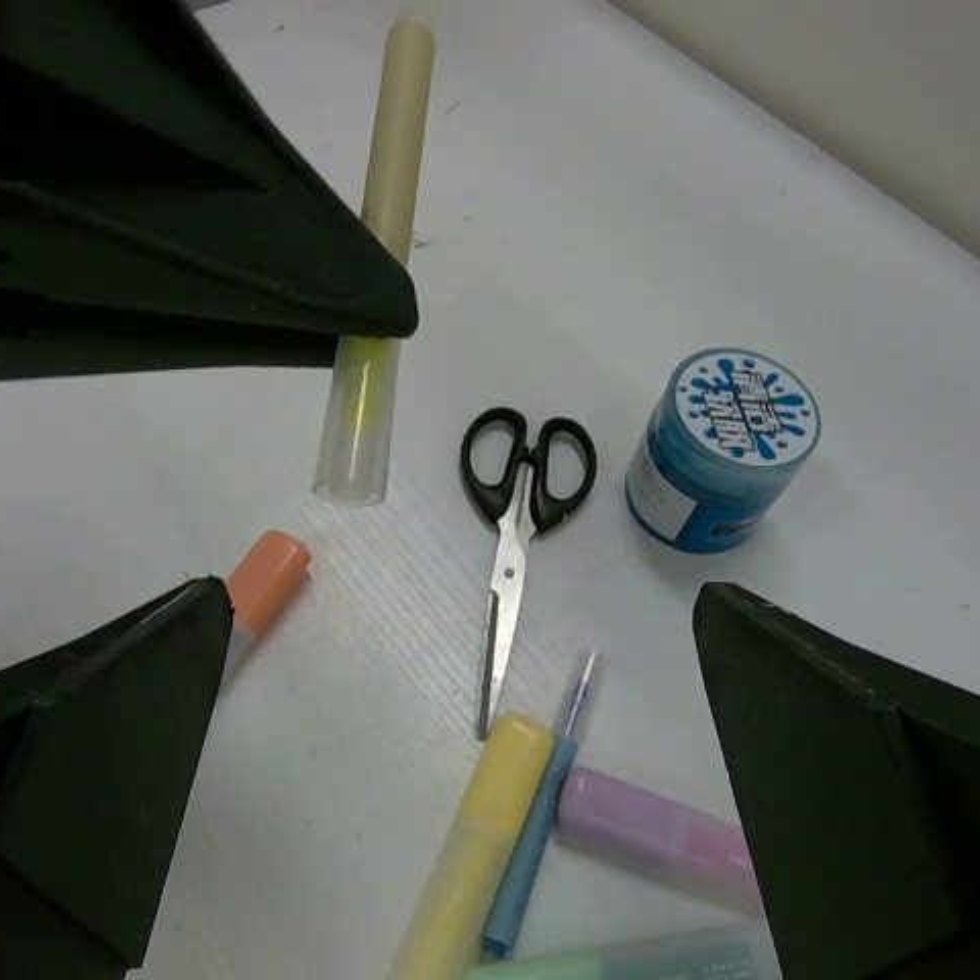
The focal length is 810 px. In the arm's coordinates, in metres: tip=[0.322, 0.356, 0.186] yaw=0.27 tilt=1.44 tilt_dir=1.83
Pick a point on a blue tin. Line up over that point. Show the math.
Blue tin: at (733, 429)
Where the gripper would land: (418, 811)
Gap right in the image ≈ 0.119 m
Gap up in the image ≈ 0.132 m
Image right, in the arm's axes = (cos(yaw), sin(yaw)) = (cos(0.27), sin(0.27)) = (0.964, 0.267)
Image up, in the arm's axes = (-sin(yaw), cos(yaw)) = (-0.267, 0.964)
Move = gap right · image right + gap up · image up = 0.119 · (0.964, 0.267) + 0.132 · (-0.267, 0.964) = (0.079, 0.159) m
Goal = tip + move = (0.322, 0.356) + (0.079, 0.159) = (0.401, 0.515) m
Distance to move = √(0.079² + 0.159²) = 0.178 m
Lined up to begin with (within 0.02 m)? 0.178 ≥ 0.02, so no
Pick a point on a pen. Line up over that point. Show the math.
Pen: at (501, 929)
Where the gripper would land: (418, 811)
Gap right in the image ≈ 0.029 m
Gap up in the image ≈ -0.040 m
Image right, in the arm's axes = (cos(yaw), sin(yaw)) = (cos(0.27), sin(0.27)) = (0.964, 0.267)
Image up, in the arm's axes = (-sin(yaw), cos(yaw)) = (-0.267, 0.964)
Move = gap right · image right + gap up · image up = 0.029 · (0.964, 0.267) + (-0.040) · (-0.267, 0.964) = (0.039, -0.031) m
Goal = tip + move = (0.322, 0.356) + (0.039, -0.031) = (0.361, 0.325) m
Distance to move = √(0.039² + (-0.031)²) = 0.050 m
Lined up to begin with (within 0.02 m)? 0.050 ≥ 0.02, so no
